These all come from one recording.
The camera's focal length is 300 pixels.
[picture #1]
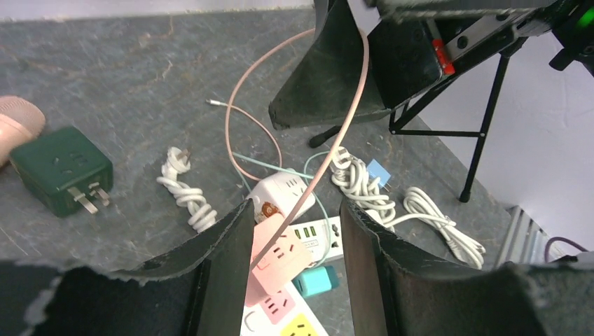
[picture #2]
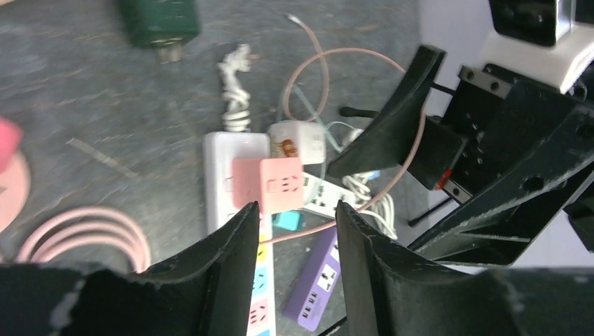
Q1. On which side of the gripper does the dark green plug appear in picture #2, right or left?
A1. Left.

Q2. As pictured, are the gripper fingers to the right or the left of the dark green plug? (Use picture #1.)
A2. Right.

